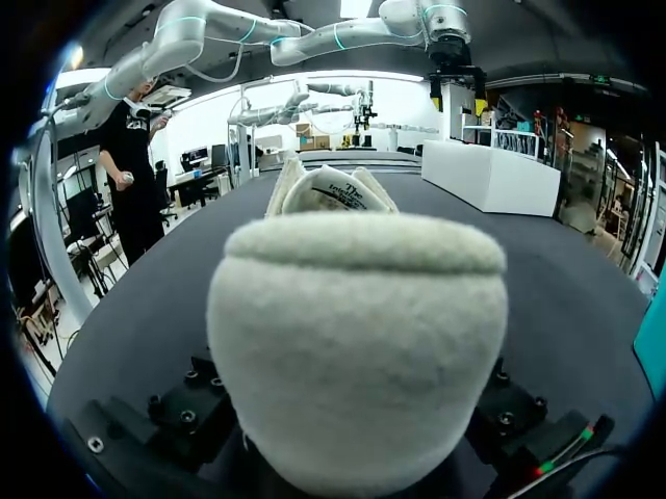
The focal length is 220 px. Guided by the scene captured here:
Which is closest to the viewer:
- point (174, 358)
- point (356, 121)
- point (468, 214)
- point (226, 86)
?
point (174, 358)

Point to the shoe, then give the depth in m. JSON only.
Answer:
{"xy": [359, 343], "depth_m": 0.039}

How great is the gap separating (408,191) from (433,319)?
1.789 ft

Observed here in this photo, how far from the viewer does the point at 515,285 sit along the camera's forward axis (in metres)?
0.19

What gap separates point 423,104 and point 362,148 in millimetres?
1853

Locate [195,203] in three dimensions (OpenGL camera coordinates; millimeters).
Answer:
(-3110, 1071, -3552)

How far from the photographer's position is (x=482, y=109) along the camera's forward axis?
3169mm

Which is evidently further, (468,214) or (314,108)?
(314,108)

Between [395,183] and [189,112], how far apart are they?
558.2 cm

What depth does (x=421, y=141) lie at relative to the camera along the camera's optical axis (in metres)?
3.53

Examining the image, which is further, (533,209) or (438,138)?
(438,138)

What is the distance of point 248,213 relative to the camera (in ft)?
1.33

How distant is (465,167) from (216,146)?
2154mm

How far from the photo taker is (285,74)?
3188 millimetres

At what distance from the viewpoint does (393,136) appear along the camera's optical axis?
341.9cm

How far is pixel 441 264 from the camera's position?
1.70 inches

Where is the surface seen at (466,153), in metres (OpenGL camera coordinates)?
(0.281, 0.244, -0.424)

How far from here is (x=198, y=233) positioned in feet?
1.09
